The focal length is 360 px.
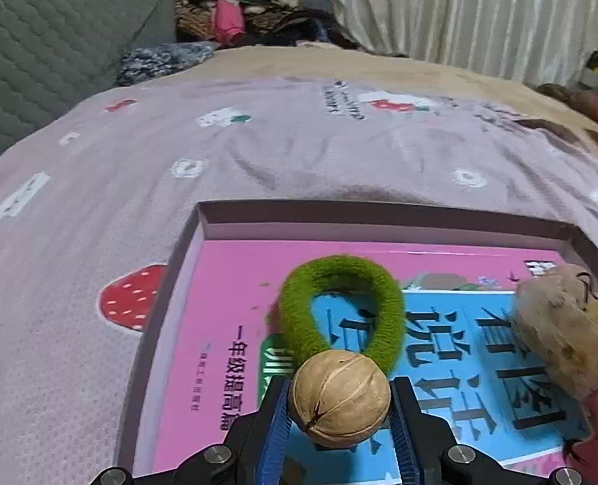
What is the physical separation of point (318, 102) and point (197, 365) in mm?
438

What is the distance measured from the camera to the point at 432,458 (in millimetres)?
69

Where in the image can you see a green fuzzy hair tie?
(344, 271)

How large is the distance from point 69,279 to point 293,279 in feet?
0.53

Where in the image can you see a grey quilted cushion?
(3, 43)

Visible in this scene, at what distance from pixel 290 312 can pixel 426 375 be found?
0.251 ft

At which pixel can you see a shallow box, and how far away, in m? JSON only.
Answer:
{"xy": [379, 213], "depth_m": 0.242}

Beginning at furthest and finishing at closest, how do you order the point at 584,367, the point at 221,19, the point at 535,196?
the point at 221,19, the point at 535,196, the point at 584,367

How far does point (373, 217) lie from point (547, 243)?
0.15 metres

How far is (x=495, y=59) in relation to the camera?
2.07 meters

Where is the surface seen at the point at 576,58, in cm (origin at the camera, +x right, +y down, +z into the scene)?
(211.4, -161.6, 194.5)

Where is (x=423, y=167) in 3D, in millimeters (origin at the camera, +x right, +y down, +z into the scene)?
(120, -77, 334)

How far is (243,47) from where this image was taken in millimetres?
1370

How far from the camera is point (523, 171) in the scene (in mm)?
350

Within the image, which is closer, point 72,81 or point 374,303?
point 374,303

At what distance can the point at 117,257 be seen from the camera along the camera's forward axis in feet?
0.76

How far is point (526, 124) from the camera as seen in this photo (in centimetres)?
53.6

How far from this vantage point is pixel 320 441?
0.319 feet

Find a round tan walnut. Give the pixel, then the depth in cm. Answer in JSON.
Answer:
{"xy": [341, 398], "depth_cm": 9.5}

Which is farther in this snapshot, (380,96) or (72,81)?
(72,81)

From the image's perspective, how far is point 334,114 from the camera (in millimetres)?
458
